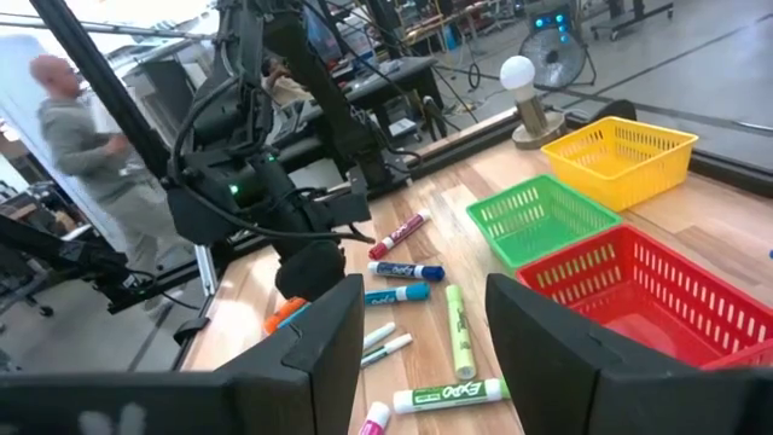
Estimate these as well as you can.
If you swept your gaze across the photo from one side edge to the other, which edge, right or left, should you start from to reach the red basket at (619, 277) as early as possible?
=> right
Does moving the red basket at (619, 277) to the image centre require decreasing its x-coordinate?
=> yes
